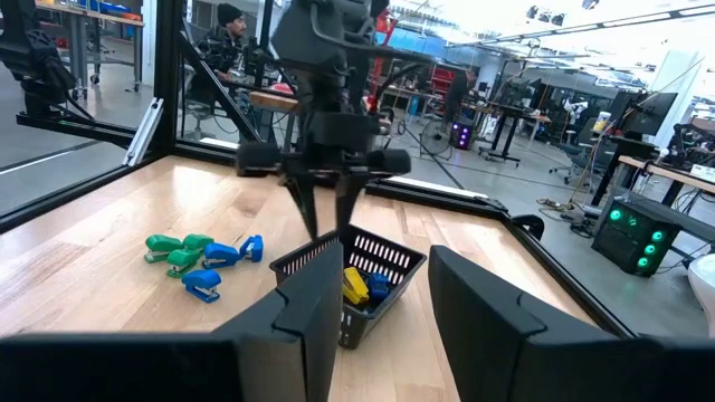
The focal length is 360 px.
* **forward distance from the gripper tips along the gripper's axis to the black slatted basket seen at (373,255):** 11.9 in
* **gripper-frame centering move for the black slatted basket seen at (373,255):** 0.4 in to the right, 6.6 in down
